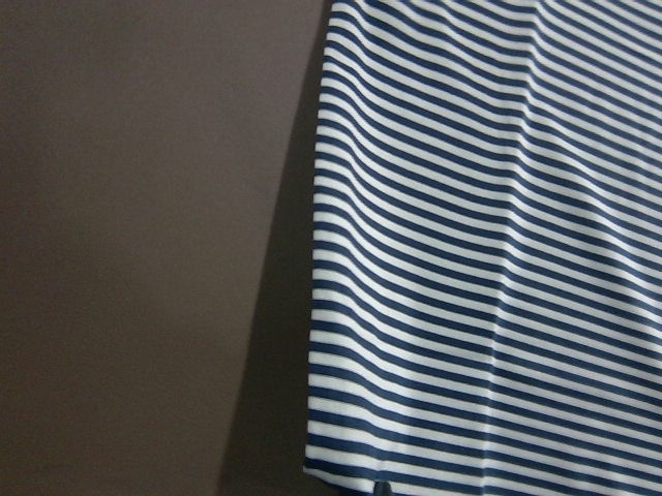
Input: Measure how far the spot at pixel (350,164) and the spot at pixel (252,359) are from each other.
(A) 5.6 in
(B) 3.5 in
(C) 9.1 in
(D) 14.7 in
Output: B
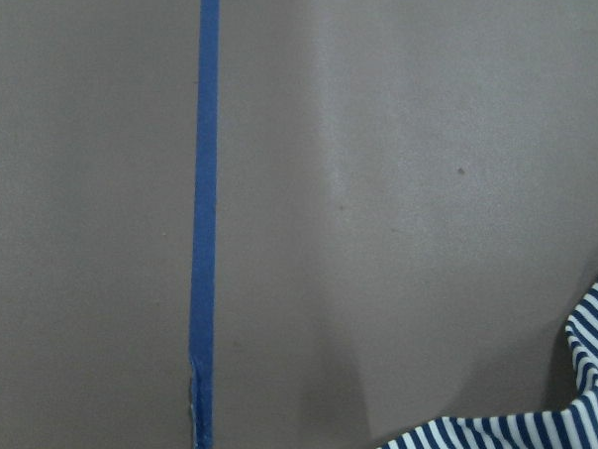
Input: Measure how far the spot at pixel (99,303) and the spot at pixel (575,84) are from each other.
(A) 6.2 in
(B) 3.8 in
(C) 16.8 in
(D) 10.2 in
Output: D
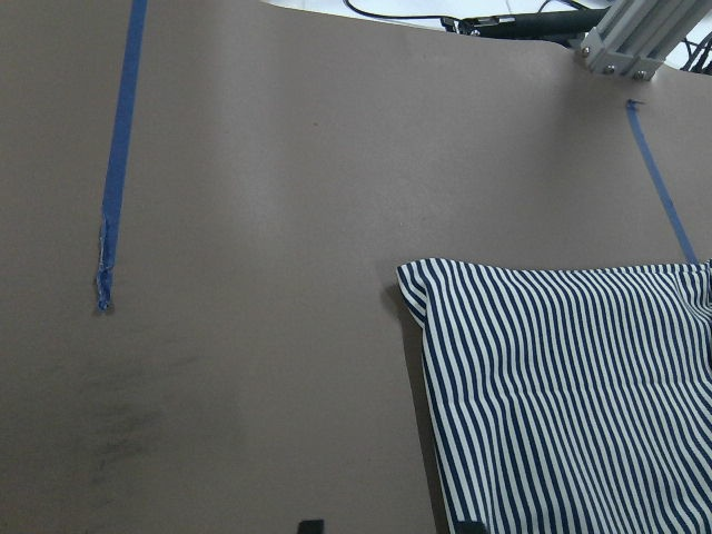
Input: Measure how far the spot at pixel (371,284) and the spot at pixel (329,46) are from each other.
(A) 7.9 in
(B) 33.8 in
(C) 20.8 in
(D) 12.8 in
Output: A
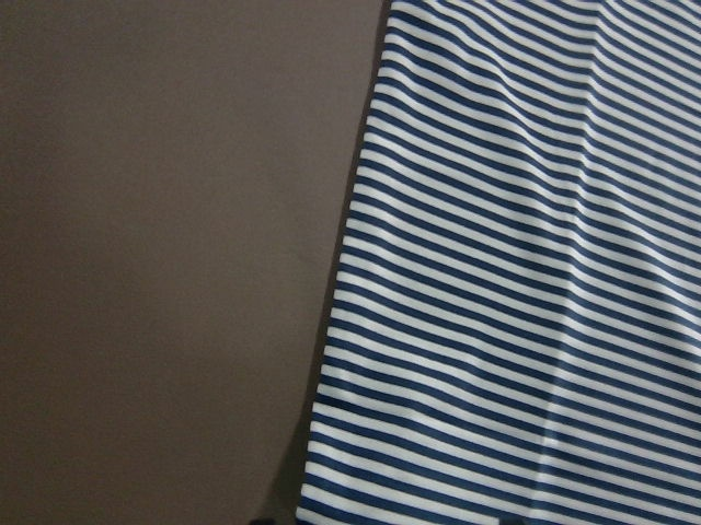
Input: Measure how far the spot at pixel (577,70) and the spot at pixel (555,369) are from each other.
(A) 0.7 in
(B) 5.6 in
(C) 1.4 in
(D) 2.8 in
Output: B
